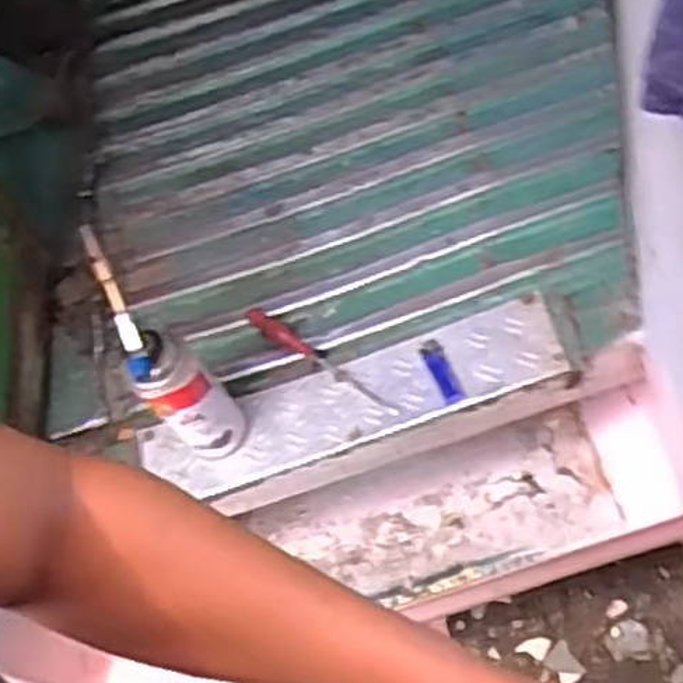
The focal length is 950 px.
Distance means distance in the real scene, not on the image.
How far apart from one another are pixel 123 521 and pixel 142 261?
2.499 feet

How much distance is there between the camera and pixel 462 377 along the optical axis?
0.98 metres

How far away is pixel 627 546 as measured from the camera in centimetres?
108.6

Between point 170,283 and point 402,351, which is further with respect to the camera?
point 170,283

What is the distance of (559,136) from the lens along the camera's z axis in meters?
1.09

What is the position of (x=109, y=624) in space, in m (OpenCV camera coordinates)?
(-0.104, 0.129, 0.439)

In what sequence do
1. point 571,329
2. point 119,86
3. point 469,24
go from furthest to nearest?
point 119,86 > point 469,24 > point 571,329

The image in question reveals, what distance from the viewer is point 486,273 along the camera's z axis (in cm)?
102.6

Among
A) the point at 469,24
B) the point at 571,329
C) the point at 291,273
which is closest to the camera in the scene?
the point at 571,329

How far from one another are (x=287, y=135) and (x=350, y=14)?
210 millimetres

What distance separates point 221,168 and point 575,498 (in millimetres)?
599

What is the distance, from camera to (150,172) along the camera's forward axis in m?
1.25

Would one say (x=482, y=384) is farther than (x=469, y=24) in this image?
No

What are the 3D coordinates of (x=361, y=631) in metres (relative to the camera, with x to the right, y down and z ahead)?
(0.010, 0.136, 0.440)

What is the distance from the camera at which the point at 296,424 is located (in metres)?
1.01

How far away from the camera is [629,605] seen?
1.29 m

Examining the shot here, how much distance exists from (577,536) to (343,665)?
0.66 meters

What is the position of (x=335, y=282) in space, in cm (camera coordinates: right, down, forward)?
(-0.4, -6.8, 109.4)

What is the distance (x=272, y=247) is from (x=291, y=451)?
0.887 feet

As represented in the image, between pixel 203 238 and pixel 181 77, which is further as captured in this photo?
pixel 181 77

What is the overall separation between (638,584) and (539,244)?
0.56 m

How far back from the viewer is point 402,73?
1.22 metres

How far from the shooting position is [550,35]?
3.891 feet
